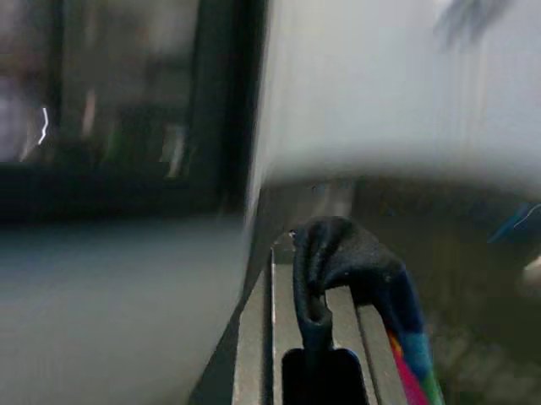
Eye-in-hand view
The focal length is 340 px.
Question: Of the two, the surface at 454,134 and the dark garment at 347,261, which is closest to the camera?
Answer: dark garment at 347,261

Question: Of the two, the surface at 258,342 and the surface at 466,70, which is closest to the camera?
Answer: surface at 258,342

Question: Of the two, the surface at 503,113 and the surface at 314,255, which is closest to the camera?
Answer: surface at 314,255

